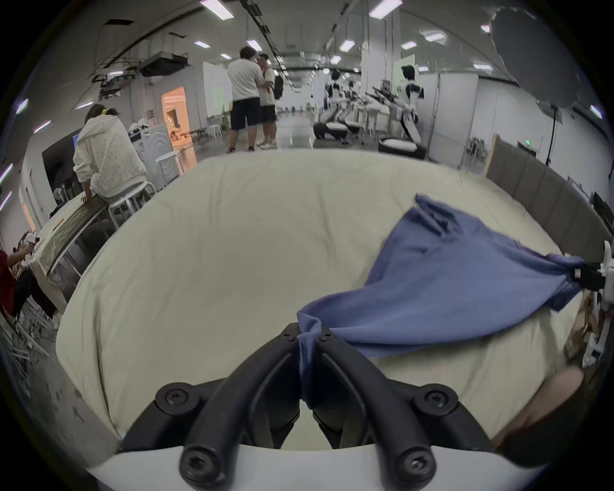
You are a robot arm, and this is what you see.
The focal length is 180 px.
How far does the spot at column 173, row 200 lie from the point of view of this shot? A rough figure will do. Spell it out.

four hundred ninety millimetres

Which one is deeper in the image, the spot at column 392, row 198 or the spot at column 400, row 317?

the spot at column 392, row 198

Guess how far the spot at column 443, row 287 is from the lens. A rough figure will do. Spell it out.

one hundred ninety-two millimetres

